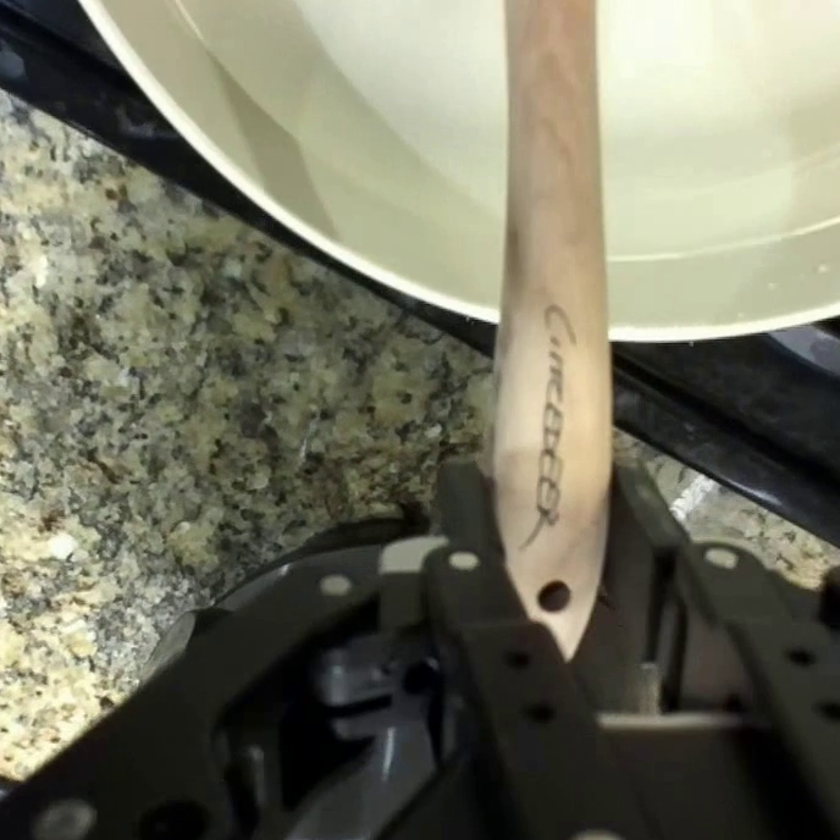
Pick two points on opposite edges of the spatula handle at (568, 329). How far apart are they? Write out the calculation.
True size ~ 2.0 cm
Opposite edges: (498, 329), (608, 329)
Size in pixels = 608 - 498 = 110 px
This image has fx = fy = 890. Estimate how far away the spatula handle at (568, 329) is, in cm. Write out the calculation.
Distance from the camera = focal length * true size / size in pixels = 890 * 2.0 / 110 = 16.2 cm
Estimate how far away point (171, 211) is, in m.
0.341
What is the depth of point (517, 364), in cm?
16.3
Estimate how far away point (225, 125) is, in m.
0.212
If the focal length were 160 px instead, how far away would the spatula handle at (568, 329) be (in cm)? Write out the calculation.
Distance from the camera = focal length * true size / size in pixels = 160 * 2.0 / 110 = 2.9 cm
